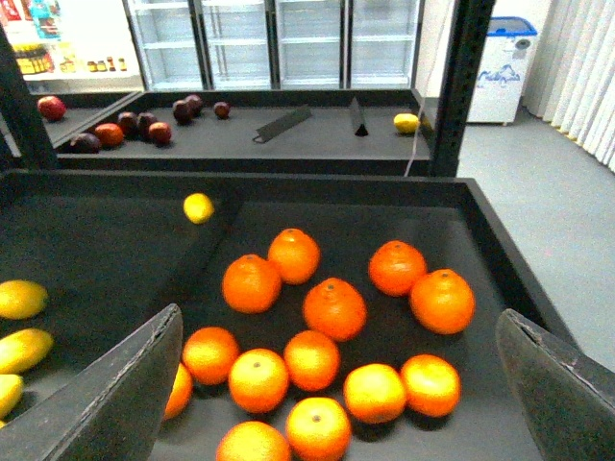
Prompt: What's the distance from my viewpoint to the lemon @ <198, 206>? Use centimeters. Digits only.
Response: 88

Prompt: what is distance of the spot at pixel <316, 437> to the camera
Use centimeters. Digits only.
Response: 41

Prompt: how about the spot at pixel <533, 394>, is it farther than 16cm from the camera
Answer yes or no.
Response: no

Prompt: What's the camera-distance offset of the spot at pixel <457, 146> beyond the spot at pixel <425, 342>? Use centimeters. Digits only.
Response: 38

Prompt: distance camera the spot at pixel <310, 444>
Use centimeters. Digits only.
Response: 41

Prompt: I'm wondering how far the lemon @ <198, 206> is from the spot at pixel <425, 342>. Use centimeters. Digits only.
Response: 57

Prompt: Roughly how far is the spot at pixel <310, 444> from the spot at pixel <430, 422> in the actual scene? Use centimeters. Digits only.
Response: 16

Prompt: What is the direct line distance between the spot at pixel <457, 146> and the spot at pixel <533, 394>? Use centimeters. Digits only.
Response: 96

